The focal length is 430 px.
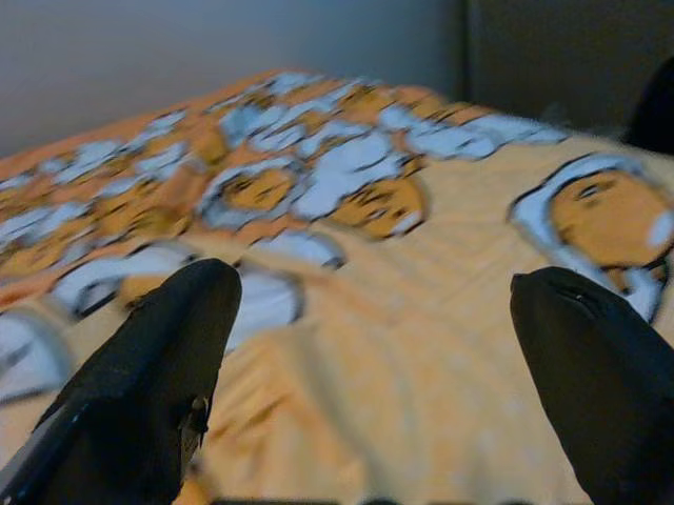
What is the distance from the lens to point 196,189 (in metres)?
0.653

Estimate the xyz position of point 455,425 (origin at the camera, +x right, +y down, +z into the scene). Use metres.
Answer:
(0.072, 0.108, 0.268)

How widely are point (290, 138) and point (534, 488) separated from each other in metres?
0.646

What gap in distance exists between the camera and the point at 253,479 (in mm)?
243

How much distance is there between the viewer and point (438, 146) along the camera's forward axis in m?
0.591

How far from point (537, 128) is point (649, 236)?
0.264 meters

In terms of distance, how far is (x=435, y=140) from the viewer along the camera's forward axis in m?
0.610

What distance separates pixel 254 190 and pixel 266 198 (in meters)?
0.037

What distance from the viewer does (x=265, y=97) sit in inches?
40.20

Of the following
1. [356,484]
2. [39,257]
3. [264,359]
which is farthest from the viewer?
[39,257]

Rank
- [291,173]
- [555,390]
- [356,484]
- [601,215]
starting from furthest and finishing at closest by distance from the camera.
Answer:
[291,173]
[601,215]
[356,484]
[555,390]

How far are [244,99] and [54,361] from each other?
84.7 centimetres

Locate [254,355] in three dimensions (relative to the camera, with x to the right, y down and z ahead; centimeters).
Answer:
(-6.3, 7.5, 31.5)

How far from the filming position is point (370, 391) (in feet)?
0.954

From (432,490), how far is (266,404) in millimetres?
110

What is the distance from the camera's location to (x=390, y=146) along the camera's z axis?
2.053ft

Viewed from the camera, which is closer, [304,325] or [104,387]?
[104,387]

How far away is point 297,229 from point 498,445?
1.026ft

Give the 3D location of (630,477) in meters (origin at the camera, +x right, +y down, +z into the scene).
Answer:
(0.044, 0.034, 0.066)

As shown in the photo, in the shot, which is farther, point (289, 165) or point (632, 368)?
point (289, 165)

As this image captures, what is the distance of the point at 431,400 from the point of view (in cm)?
28.3

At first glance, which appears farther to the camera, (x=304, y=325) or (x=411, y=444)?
(x=304, y=325)

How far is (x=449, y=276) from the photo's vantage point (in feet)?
1.260
